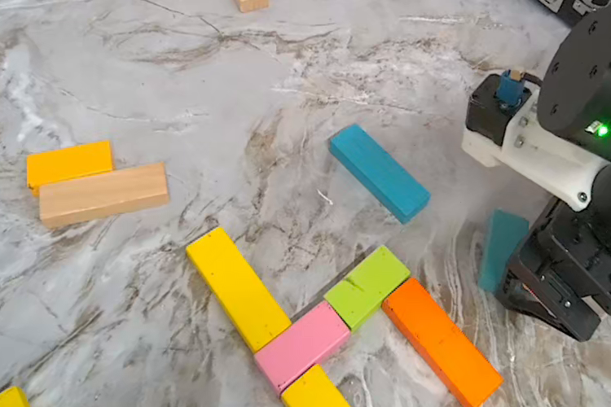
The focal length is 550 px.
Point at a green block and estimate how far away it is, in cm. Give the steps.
Location: (379, 273)
Endpoints: (338, 313), (396, 258)
Apparent size = √((396 - 338)² + (313 - 258)²) = 80 px
Physical size ≈ 5.7 cm
Distance from the camera = focal length × physical size / apparent size = 550 × 5.7 / 80 = 39.2 cm
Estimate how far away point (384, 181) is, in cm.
43.9
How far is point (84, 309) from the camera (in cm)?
37.5
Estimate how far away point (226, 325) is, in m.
0.378
